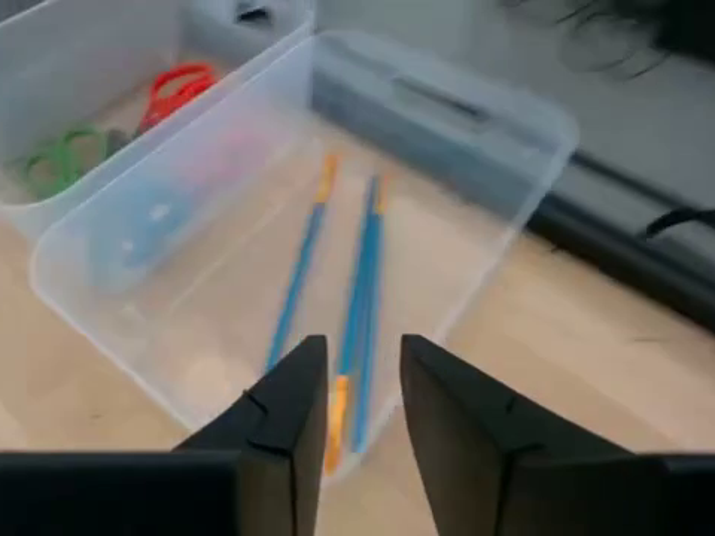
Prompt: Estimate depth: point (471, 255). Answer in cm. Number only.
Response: 27.1

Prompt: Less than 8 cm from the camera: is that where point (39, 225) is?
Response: Nope

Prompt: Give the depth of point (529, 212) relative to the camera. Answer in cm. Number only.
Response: 26.3

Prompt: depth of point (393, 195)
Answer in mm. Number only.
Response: 291

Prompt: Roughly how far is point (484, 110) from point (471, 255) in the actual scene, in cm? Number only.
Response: 7.5

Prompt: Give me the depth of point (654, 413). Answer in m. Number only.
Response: 0.225

